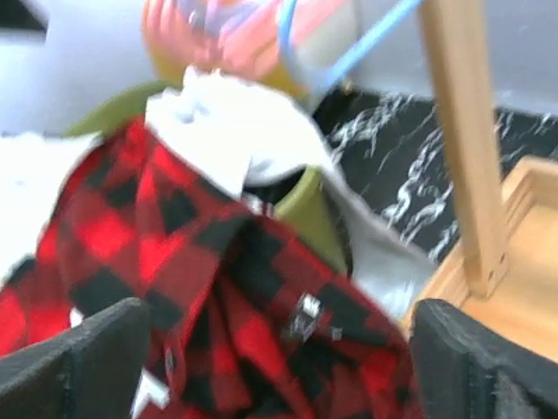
Question: Tell me how far into the scene the spot at x=407, y=299 sits, measured from the camera.
a. 789mm
b. 1231mm
c. 506mm
Answer: c

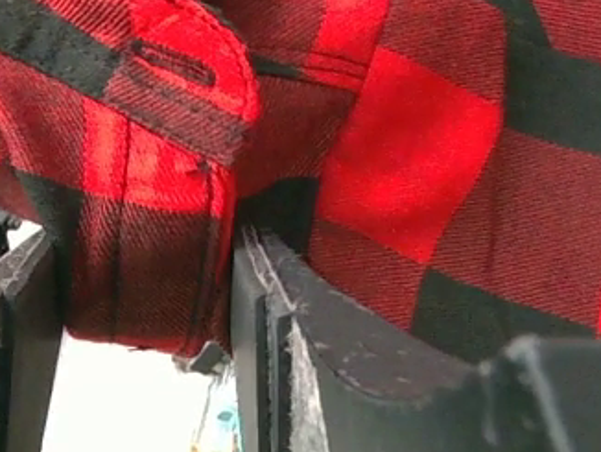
Question: Tell me how far into the scene the spot at x=35, y=419 sits, measured from the camera.
a. 62mm
b. 107mm
c. 21mm
d. 36mm
Answer: b

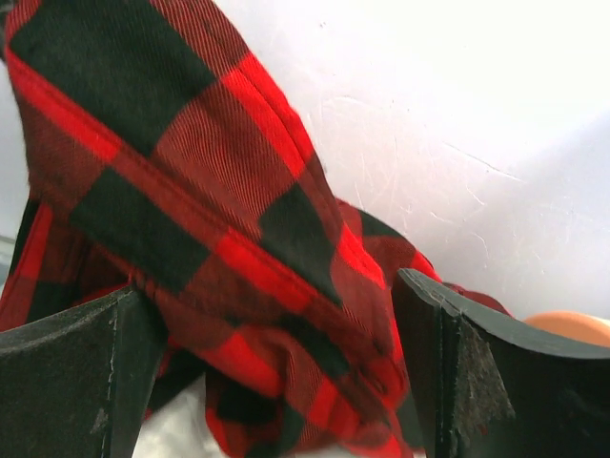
Question: Tell me how far into the scene the spot at x=565, y=119 sits, measured from the camera.
a. 394mm
b. 811mm
Answer: a

